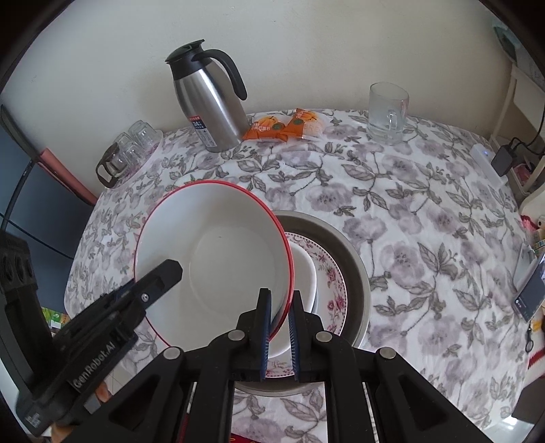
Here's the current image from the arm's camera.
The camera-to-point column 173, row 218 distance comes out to 0.140 m.
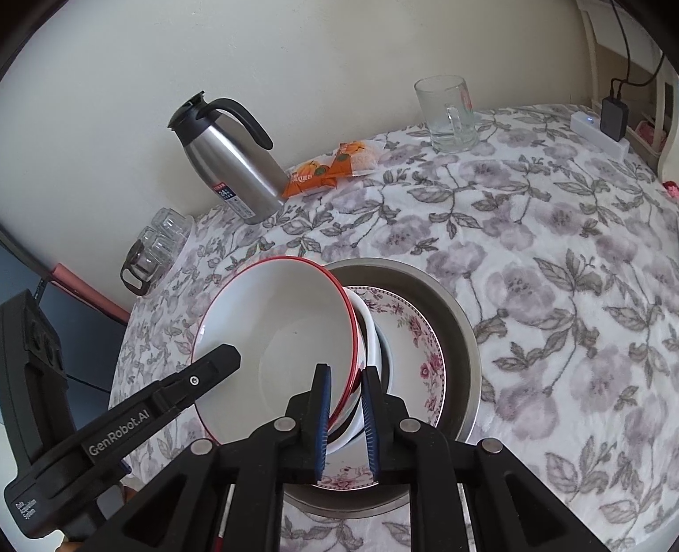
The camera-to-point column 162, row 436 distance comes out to 0.339 m.
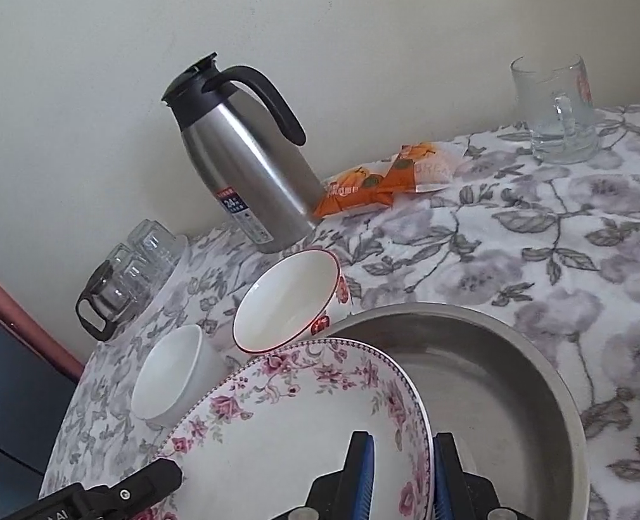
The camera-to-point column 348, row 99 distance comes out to 0.551 m.
